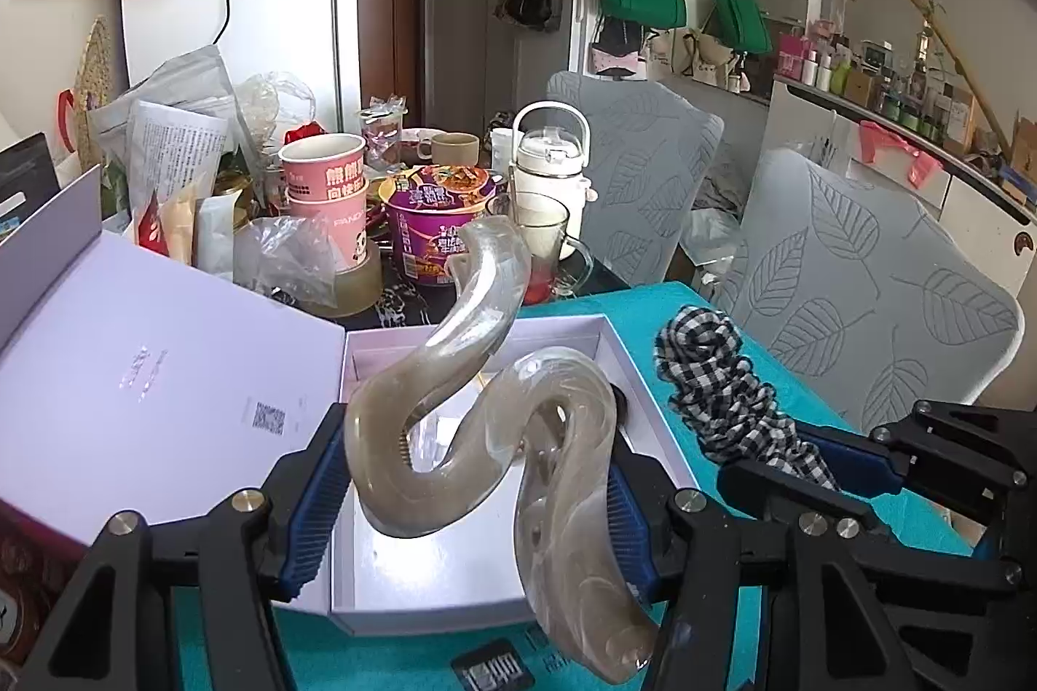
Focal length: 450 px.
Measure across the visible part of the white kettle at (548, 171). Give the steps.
True span ≈ 8.8 cm
Edge pixels: (513, 175), (585, 167)
Apparent span = √((585 − 513)² + (175 − 167)²) = 72 px
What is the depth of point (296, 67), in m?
0.798
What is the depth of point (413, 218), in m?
0.467
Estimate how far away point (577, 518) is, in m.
0.081
